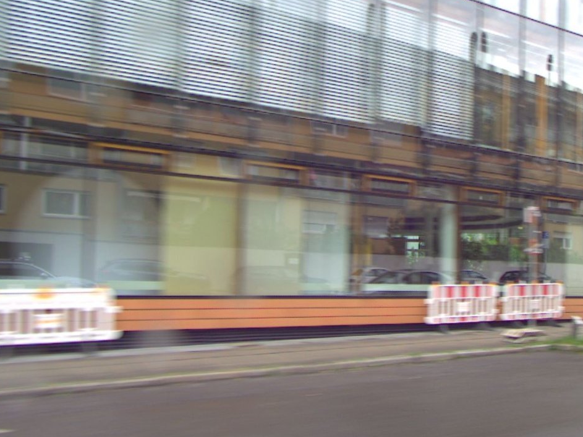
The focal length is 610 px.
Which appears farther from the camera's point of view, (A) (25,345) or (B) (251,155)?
(B) (251,155)

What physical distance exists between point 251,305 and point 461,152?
602 cm

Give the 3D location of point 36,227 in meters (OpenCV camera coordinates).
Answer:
(-4.71, 0.17, 11.68)

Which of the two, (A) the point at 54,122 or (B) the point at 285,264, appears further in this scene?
(B) the point at 285,264

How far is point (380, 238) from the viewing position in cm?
2752

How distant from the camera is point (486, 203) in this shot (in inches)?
634

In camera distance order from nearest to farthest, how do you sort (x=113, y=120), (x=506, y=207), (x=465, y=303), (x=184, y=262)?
(x=113, y=120), (x=184, y=262), (x=465, y=303), (x=506, y=207)

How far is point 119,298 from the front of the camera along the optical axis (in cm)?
1096

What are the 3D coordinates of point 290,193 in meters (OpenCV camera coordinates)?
(0.00, -0.47, 12.04)

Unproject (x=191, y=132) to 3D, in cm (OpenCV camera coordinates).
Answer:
(-178, -147, 1119)

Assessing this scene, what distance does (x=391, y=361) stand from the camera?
10268mm

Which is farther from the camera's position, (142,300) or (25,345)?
(142,300)

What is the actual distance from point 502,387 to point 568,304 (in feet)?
28.0

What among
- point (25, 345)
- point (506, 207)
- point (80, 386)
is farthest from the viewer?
point (506, 207)

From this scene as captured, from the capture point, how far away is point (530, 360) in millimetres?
10673

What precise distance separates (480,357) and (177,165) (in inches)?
255

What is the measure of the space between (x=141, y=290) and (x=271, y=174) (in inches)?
126

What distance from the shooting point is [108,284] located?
11.5 m

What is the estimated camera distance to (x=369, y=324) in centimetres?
1269

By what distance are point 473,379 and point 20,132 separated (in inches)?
314

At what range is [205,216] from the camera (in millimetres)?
11520

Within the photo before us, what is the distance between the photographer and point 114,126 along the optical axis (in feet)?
34.4

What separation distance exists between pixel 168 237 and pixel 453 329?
269 inches
